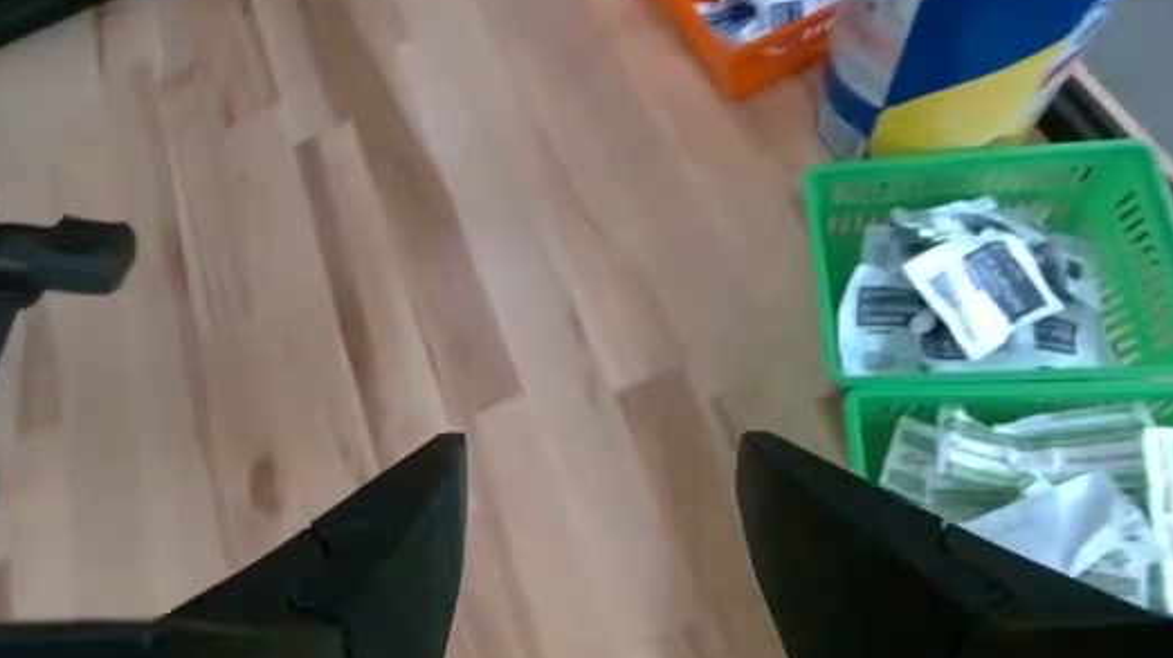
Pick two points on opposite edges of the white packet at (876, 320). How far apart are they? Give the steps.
True span ~ 3.2 cm
Opposite edges: (839, 320), (908, 320)
Span in the image = 908 - 839 = 69 px
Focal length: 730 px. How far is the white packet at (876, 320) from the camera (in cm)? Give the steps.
Distance from the camera = focal length * true span / span in the image = 730 * 3.2 / 69 = 33.9 cm
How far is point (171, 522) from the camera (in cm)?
40.1
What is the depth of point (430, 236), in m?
0.44
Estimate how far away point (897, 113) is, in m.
0.34
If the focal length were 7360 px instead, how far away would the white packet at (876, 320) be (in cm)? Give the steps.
Distance from the camera = focal length * true span / span in the image = 7360 * 3.2 / 69 = 341.3 cm
